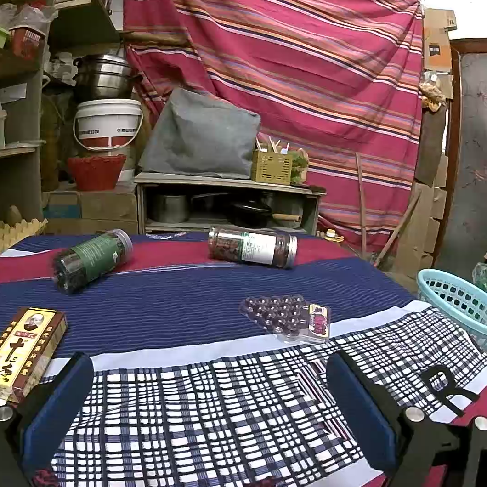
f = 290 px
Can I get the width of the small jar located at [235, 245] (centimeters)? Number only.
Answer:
5.3
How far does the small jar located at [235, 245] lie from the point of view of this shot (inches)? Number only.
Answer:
18.6
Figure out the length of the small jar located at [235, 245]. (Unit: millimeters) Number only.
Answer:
148
